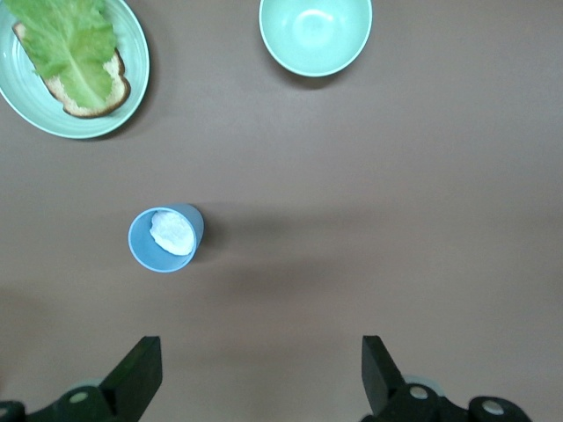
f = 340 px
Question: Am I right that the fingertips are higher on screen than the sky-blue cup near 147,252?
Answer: No.

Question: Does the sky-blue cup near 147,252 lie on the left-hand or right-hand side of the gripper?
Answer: Left.

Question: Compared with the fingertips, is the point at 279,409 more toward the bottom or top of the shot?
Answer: The point at 279,409 is nearer the bottom of the shot than the fingertips.

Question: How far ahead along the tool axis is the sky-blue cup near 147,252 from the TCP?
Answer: 26.5 centimetres along the approach axis.

